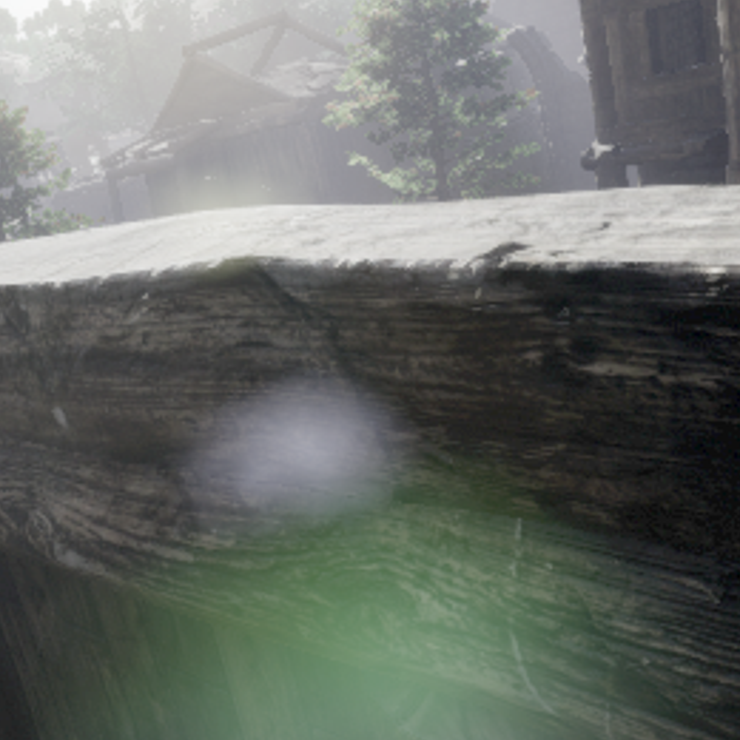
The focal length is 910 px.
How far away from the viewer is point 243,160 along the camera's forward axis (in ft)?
108

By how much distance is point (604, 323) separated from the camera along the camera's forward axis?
1120mm

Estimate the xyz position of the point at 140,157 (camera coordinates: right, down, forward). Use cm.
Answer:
(-878, -811, 3336)

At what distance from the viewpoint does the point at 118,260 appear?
66.2 inches

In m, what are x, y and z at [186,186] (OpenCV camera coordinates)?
(-6.78, -6.75, 32.28)

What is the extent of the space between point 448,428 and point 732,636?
42 centimetres

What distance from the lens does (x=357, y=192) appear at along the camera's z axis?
32249 mm

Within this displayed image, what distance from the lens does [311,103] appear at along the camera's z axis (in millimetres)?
30734

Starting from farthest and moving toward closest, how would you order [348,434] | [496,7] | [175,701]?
[496,7], [175,701], [348,434]

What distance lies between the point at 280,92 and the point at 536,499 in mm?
31283

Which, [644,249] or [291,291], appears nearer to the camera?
[644,249]

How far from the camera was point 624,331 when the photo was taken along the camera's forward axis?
1.11 meters

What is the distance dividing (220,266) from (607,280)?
610mm

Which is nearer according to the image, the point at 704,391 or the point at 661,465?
the point at 704,391

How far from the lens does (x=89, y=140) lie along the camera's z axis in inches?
2759

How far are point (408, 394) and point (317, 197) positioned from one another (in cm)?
3066

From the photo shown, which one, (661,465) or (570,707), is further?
(570,707)

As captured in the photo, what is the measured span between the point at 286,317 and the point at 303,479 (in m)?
0.30

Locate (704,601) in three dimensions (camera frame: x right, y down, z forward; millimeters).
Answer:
(397, 277, 1189)

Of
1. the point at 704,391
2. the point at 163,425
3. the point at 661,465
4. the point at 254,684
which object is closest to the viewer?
the point at 704,391

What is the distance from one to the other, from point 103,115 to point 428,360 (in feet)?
203

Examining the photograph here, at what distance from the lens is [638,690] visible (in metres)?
1.25

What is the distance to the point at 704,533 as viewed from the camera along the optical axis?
119 cm
